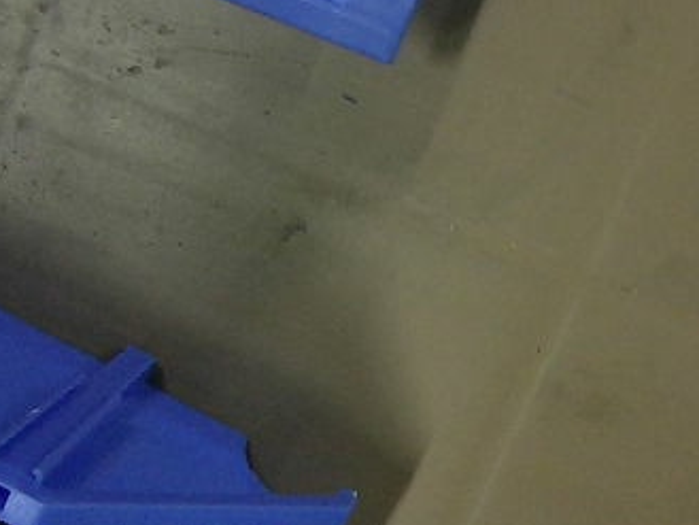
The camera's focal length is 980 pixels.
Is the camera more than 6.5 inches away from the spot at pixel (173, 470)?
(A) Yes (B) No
(A) Yes
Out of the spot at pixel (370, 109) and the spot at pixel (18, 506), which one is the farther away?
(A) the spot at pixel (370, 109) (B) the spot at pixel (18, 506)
(A) the spot at pixel (370, 109)
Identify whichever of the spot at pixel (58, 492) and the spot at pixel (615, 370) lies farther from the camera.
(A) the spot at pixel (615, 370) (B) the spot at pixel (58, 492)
(A) the spot at pixel (615, 370)
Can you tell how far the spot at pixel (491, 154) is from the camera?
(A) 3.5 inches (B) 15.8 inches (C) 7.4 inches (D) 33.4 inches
(B) 15.8 inches
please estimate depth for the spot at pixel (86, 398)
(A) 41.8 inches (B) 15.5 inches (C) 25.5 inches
(B) 15.5 inches
